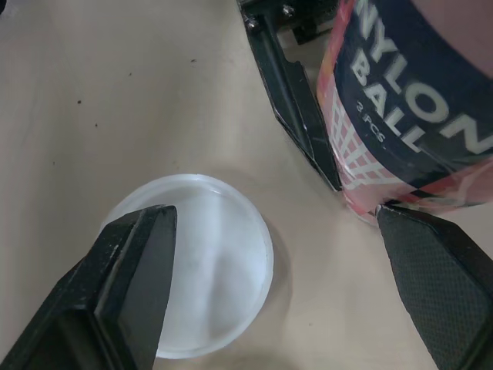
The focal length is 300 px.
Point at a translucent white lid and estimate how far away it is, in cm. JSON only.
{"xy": [209, 266], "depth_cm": 11.6}
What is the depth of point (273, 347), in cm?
10.8
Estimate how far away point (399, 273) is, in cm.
8.7
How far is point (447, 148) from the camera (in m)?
0.058
